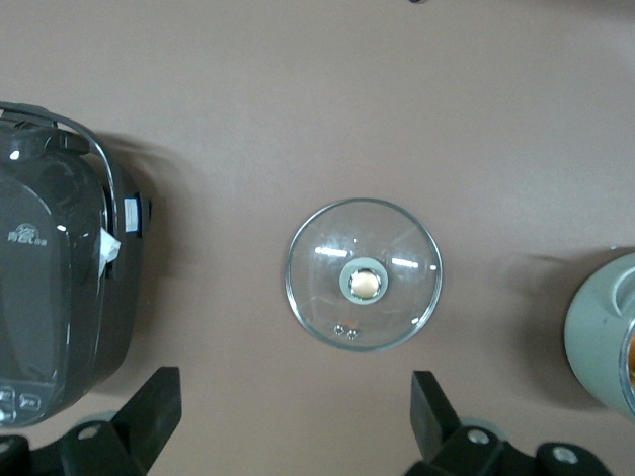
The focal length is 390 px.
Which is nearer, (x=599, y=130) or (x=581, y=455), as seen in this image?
(x=581, y=455)

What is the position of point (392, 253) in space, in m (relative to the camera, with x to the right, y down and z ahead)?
(0.115, 0.024, 0.602)

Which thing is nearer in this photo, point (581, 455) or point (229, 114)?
point (581, 455)

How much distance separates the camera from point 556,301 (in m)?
0.60

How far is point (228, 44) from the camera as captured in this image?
1.931ft

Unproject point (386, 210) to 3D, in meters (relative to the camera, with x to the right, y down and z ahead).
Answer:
(0.105, -0.042, 0.597)

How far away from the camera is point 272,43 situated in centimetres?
58.6

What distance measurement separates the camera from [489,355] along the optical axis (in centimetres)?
61.0

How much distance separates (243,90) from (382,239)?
0.31 m

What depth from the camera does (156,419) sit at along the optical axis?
129 mm

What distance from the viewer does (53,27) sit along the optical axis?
59.8cm

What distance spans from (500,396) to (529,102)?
17.89 inches

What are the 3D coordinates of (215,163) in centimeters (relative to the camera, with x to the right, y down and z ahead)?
(-15.7, -11.4, 60.4)

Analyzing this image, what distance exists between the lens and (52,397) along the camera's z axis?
0.45 m

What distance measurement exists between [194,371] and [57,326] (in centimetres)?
24.6

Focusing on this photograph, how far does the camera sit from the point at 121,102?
0.60m

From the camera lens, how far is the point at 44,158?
44.2 centimetres

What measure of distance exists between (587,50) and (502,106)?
0.469ft

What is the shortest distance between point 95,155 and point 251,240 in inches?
9.50

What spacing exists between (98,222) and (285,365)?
34.5 centimetres
